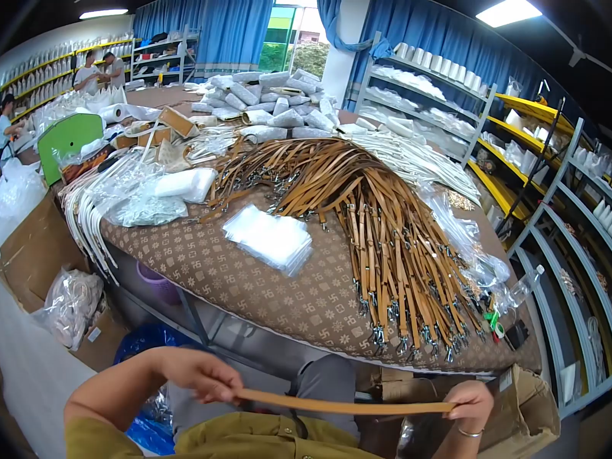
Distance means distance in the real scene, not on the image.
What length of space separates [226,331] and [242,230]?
753mm

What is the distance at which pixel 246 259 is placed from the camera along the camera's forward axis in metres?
0.557

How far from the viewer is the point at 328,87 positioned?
3.642 metres

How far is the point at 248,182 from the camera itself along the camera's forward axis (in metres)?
0.811

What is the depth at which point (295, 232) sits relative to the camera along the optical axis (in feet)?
1.988

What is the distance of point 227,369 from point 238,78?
5.796ft

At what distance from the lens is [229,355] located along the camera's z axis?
0.899 meters

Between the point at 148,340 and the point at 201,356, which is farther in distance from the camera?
the point at 148,340

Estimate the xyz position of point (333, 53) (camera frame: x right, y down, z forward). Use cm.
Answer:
(41.5, -288.6, 304.6)

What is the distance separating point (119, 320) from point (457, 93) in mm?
5246

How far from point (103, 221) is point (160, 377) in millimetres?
604

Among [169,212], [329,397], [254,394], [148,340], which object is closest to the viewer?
[254,394]

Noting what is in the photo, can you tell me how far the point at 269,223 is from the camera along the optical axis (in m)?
0.612

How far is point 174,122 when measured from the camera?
0.846 m

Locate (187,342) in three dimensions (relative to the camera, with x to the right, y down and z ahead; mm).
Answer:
(-535, 497, 868)

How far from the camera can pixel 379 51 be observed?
2.553 m

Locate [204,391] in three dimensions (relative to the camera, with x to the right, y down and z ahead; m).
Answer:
(-0.127, 0.196, 0.217)

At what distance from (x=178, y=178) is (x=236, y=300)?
41.7cm

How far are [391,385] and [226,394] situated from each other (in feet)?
2.709

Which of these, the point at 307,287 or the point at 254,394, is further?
the point at 307,287

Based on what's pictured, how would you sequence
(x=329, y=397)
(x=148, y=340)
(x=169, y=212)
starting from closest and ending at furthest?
(x=329, y=397) < (x=169, y=212) < (x=148, y=340)

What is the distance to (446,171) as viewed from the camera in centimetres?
127.4
